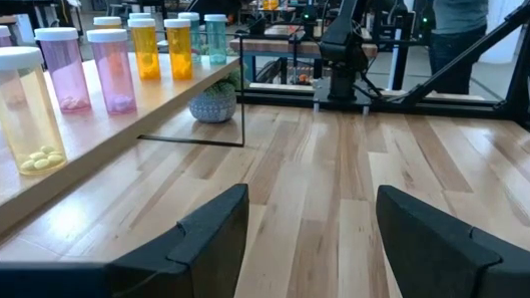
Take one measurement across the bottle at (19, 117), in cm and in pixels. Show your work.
Actual span ≈ 6.5 cm
Edges: (3, 47), (33, 174)
Apparent span = √((33 − 3)² + (174 − 47)²) = 130 px
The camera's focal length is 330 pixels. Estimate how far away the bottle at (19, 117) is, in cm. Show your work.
Distance = focal length × actual span ÷ apparent span = 330 × 6.5 ÷ 130 = 16.5 cm
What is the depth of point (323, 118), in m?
0.666
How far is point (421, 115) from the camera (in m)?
0.693
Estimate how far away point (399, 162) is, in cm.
50.0
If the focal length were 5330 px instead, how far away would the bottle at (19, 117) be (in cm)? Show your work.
Distance = focal length × actual span ÷ apparent span = 5330 × 6.5 ÷ 130 = 266.5 cm
